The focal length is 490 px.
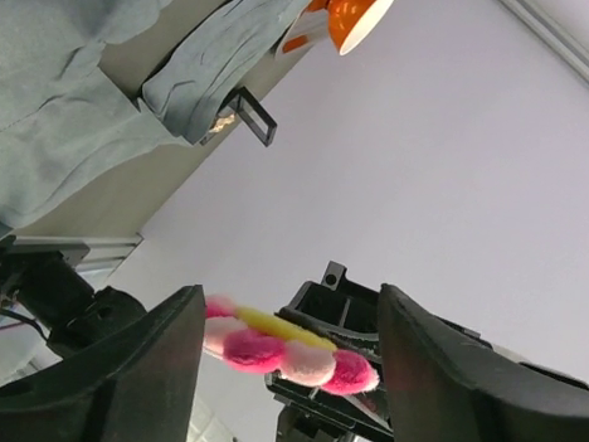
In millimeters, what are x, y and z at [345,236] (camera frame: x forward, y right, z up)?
(821, 84, -25)

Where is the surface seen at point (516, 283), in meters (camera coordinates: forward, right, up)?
(0.820, 0.369, -0.105)

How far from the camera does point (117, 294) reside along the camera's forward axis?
0.514 meters

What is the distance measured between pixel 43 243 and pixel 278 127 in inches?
17.23

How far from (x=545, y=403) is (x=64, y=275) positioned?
528 millimetres

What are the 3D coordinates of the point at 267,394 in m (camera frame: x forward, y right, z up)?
(0.811, -0.045, -0.289)

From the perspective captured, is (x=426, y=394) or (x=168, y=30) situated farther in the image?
(x=168, y=30)

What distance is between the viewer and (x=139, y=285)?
816 mm

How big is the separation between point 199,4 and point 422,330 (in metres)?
0.379

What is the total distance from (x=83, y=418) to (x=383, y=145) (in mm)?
804

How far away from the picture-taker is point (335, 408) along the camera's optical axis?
9.76 inches

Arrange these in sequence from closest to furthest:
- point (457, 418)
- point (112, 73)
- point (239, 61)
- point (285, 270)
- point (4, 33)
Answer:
point (457, 418), point (4, 33), point (112, 73), point (239, 61), point (285, 270)

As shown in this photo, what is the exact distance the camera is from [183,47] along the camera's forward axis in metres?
0.433

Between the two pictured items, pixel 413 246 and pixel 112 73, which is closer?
pixel 112 73

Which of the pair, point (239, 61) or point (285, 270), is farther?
point (285, 270)

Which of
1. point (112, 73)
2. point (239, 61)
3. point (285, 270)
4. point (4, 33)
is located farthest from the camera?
point (285, 270)

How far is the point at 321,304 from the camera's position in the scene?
0.821 feet

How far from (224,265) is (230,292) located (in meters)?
0.047

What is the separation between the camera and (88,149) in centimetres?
42.3

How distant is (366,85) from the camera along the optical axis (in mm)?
836

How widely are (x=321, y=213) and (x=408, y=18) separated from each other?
36.6cm

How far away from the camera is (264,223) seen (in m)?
0.821

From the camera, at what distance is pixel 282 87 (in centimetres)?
83.2
